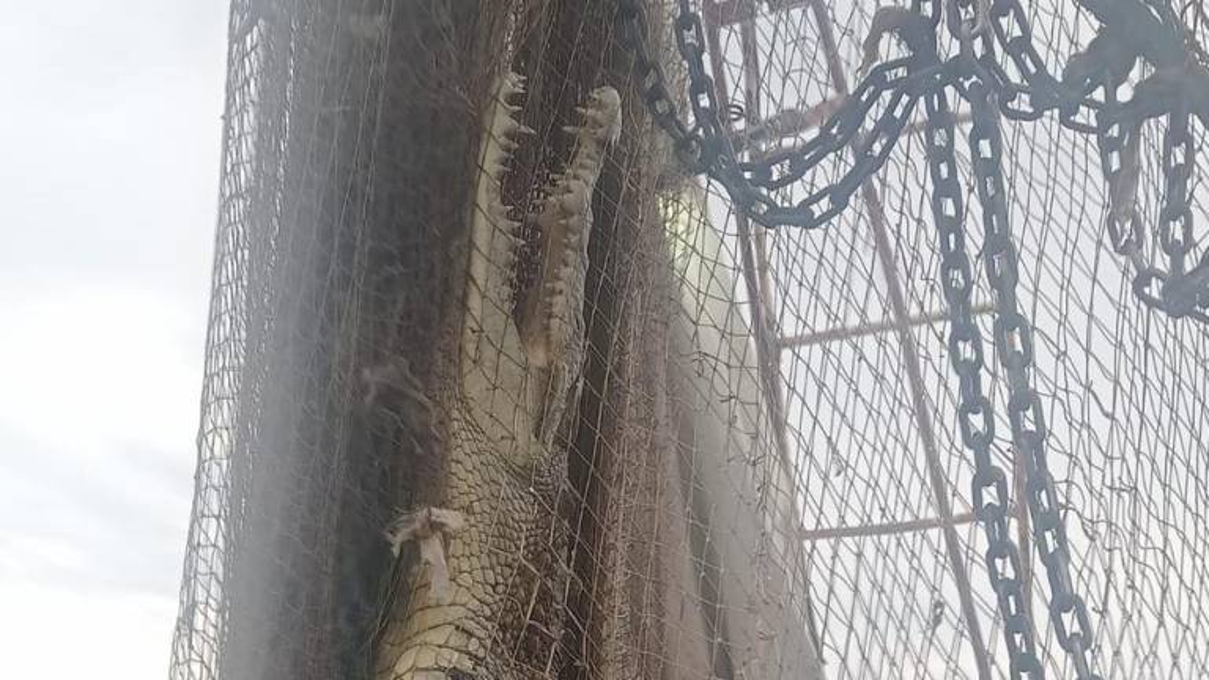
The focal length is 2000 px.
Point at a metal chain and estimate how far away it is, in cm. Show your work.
Pixel: (1020, 378)
Edges: (973, 85), (1077, 676)
Apparent size = √((1077 − 973)² + (676 − 85)²) = 600 px
True size ≈ 89.1 cm
Depth = focal length × true size ÷ apparent size = 2000 × 89.1 ÷ 600 = 297.0 cm
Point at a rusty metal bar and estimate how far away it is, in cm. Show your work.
Pixel: (872, 328)
Edges: (781, 343), (994, 307)
Apparent size = √((994 − 781)² + (343 − 307)²) = 216 px
True size ≈ 37.9 cm
Depth = focal length × true size ÷ apparent size = 2000 × 37.9 ÷ 216 = 350.9 cm
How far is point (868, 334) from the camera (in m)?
3.521
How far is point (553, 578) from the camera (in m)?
3.342
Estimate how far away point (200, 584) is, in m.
3.472
